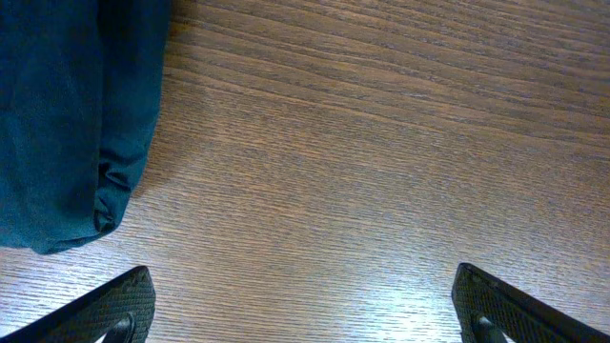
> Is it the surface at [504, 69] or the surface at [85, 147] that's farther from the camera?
The surface at [504, 69].
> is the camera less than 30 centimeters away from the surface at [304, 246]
Yes.
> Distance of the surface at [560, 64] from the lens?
15.3 centimeters.
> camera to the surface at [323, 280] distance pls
17.2 centimeters.
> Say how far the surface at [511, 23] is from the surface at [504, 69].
2.1 centimeters.
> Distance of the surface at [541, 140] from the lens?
16.1 centimeters.
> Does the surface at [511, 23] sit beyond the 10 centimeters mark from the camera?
Yes.
